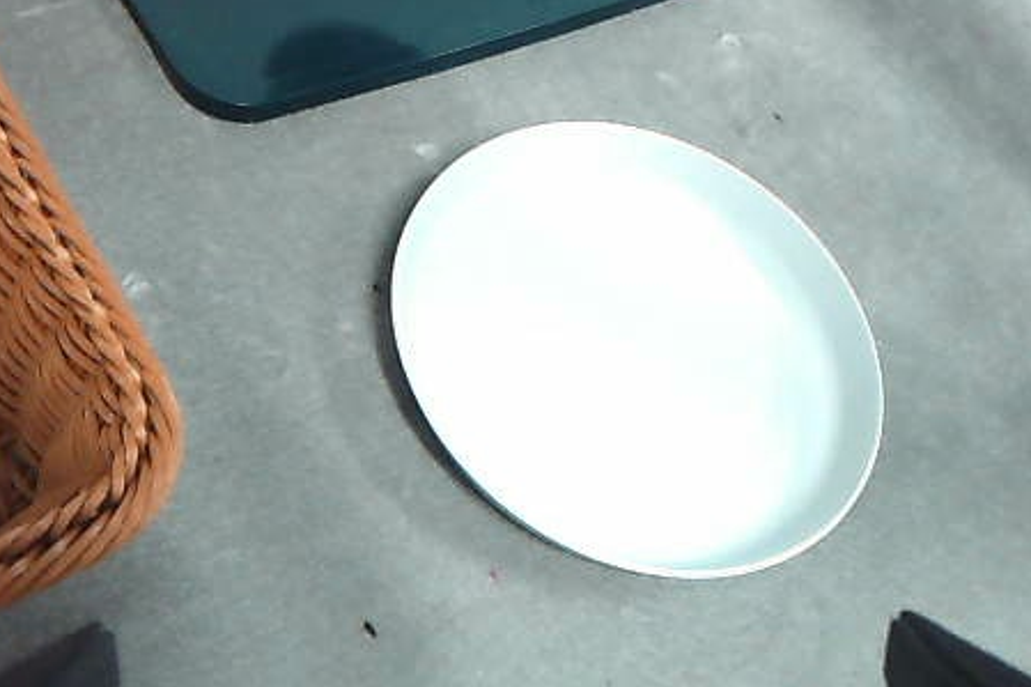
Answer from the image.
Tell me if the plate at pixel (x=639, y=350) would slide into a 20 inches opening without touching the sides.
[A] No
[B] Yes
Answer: [B]
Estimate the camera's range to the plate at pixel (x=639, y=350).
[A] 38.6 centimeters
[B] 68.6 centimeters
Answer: [A]
